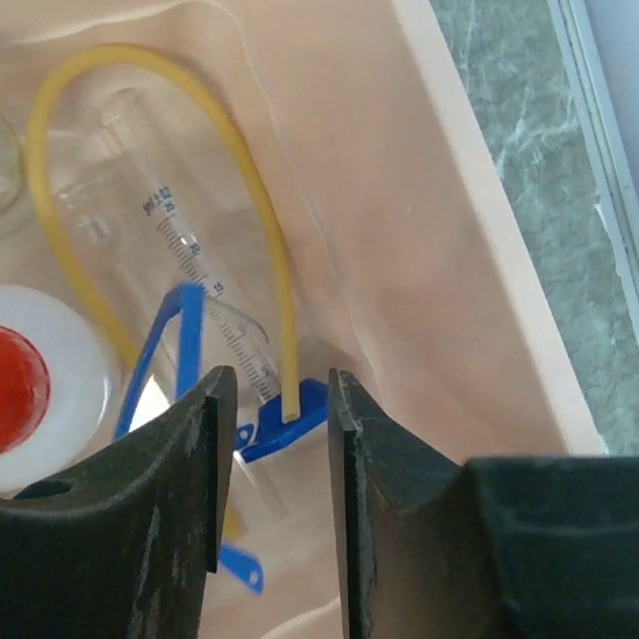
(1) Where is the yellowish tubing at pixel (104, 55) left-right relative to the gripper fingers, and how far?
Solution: 80 mm to the left
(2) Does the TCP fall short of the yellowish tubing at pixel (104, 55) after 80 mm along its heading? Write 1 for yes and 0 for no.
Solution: 1
